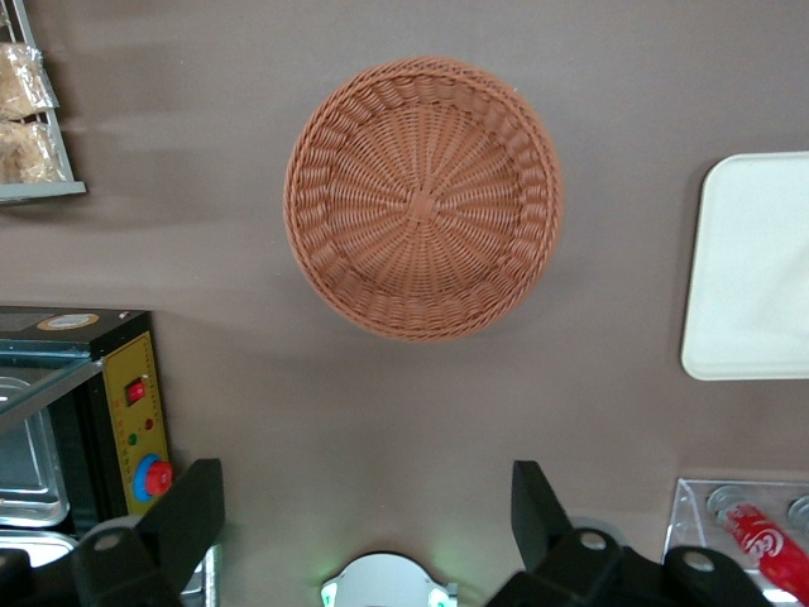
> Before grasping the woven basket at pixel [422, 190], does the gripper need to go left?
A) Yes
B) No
B)
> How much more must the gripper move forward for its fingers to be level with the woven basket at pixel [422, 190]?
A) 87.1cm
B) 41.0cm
B)
